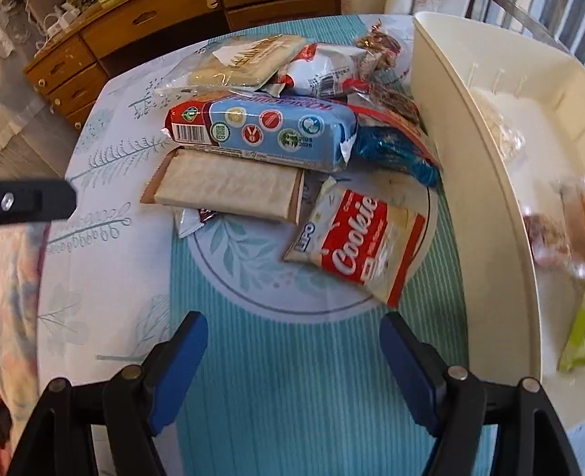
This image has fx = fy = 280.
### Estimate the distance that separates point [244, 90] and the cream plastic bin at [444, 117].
16.0 centimeters.

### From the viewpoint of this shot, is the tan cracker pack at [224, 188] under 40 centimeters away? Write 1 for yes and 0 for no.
1

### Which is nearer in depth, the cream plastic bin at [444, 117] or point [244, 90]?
The cream plastic bin at [444, 117].

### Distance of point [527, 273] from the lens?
8.8 centimeters.

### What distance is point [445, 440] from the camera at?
4.5 centimeters.

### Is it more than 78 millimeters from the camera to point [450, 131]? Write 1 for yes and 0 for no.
1

